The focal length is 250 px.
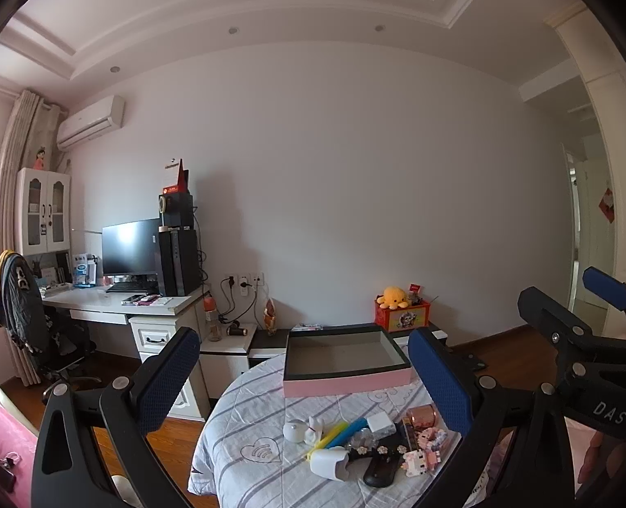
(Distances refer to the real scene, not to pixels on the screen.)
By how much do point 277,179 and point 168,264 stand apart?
848 millimetres

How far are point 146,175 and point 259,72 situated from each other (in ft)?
3.724

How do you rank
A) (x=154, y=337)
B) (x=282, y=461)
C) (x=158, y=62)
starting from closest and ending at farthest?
1. (x=282, y=461)
2. (x=154, y=337)
3. (x=158, y=62)

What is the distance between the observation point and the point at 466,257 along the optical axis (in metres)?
1.677

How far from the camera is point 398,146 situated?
5.203 feet

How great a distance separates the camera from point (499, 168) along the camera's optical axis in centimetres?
165.1

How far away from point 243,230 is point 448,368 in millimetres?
1576

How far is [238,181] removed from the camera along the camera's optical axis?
5.039 feet

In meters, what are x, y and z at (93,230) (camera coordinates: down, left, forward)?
(-0.200, 1.806, 1.485)

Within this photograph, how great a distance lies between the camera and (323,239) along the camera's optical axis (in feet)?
5.244

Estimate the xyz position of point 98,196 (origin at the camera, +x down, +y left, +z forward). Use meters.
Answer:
(-0.478, 1.742, 1.463)

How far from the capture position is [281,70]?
4.886 ft

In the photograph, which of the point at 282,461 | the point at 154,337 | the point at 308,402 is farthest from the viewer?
the point at 154,337

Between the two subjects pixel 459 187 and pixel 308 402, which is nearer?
pixel 308 402

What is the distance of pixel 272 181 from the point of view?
61.05 inches

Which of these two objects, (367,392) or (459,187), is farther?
(459,187)

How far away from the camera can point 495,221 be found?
167.6 cm

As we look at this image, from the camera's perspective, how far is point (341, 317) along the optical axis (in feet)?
5.404

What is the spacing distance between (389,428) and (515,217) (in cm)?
224.0

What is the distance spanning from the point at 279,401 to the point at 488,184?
212.6 centimetres

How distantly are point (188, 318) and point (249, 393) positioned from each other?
34.34 inches

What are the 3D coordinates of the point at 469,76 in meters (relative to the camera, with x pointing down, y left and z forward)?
(-1.651, -1.491, 1.569)

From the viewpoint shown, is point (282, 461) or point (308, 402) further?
point (308, 402)
